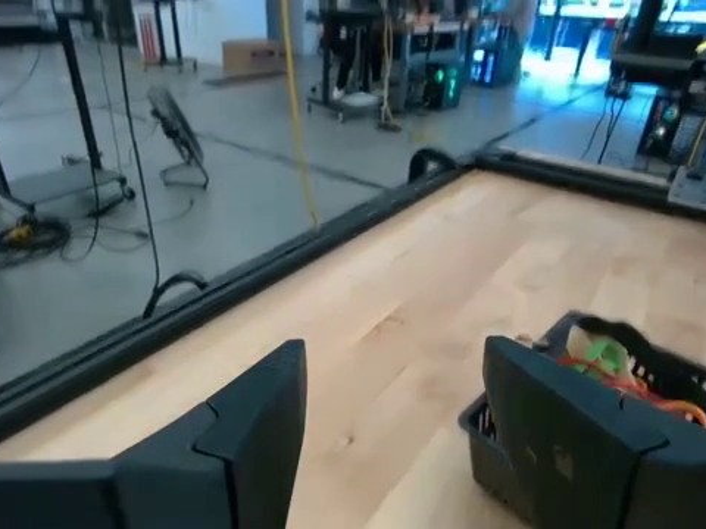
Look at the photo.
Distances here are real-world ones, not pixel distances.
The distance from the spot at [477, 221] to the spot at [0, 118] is 14.7 ft.
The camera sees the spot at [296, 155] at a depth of 11.6 ft.
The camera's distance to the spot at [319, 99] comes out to 16.1 ft.
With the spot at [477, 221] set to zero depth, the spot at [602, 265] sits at -0.3 ft.
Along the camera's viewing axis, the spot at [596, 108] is 16.4 ft out.
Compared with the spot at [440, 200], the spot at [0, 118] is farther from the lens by 10.2 ft.
